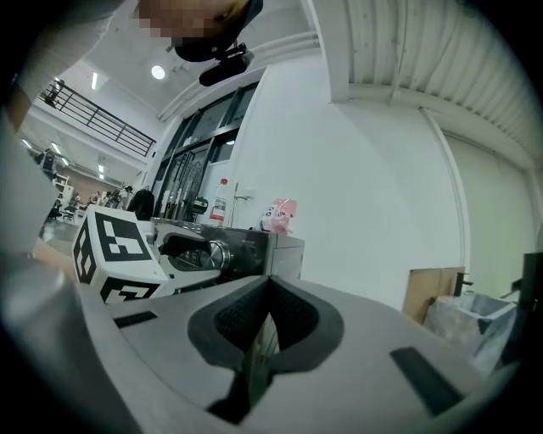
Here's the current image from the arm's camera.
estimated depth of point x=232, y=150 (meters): 1.40
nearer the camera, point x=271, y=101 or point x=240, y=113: point x=271, y=101
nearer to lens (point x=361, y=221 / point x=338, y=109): point x=361, y=221
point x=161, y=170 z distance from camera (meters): 3.14
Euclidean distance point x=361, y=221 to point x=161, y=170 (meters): 4.89
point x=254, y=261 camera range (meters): 0.21
